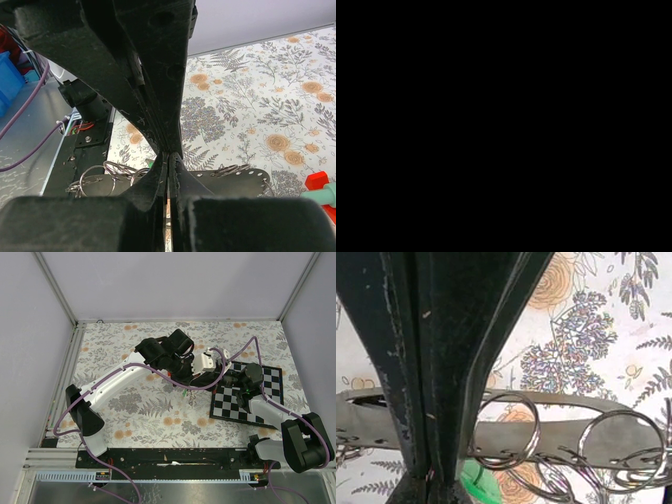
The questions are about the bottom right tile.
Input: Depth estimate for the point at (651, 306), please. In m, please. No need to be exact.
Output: about 0.37 m
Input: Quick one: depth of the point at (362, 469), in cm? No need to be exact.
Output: about 36 cm
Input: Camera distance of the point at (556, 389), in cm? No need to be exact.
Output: about 37 cm
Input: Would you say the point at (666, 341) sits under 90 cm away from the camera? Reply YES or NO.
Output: YES
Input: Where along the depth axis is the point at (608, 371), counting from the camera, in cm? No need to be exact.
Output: about 37 cm
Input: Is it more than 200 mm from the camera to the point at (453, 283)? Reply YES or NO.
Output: NO
